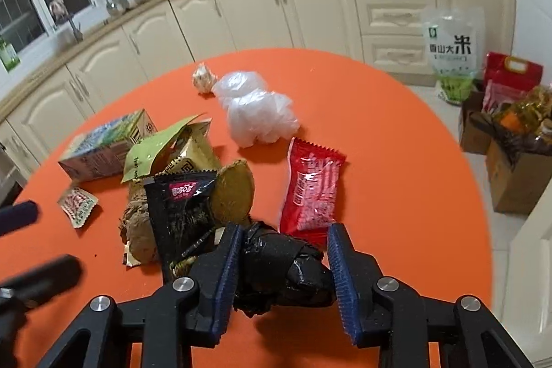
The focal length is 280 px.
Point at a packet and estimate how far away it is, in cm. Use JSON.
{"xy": [307, 215], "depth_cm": 14.6}
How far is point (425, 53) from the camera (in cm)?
121.4
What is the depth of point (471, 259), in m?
0.111
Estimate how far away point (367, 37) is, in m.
1.302
